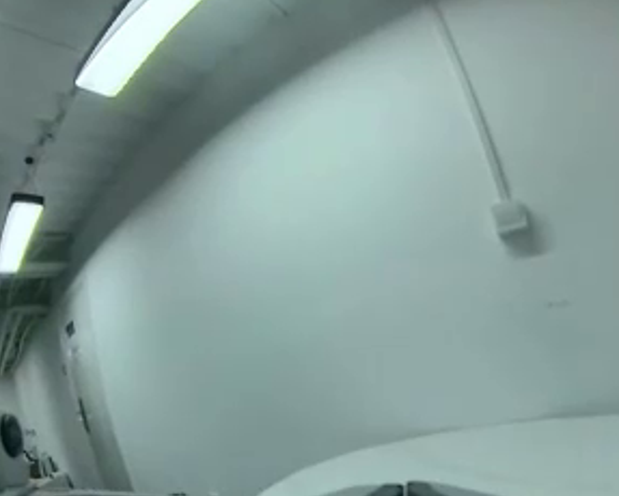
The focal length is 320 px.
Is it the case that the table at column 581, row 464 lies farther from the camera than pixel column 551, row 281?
no
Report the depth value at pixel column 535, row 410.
Close to 0.645 meters.
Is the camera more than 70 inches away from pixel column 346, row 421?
no
